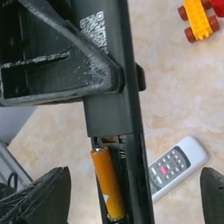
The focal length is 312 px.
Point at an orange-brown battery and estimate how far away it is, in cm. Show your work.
Pixel: (109, 185)
Opposite edges: (99, 149), (118, 220)
Size in the image = √((118 − 99)² + (220 − 149)²) = 73 px
Real size ≈ 4.1 cm
Distance from the camera = focal length × real size ÷ size in the image = 312 × 4.1 ÷ 73 = 17.5 cm
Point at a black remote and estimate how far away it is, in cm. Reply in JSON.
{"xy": [110, 43], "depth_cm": 16.4}
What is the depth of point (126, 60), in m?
0.16
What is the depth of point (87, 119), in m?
0.18
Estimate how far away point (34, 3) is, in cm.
17.6
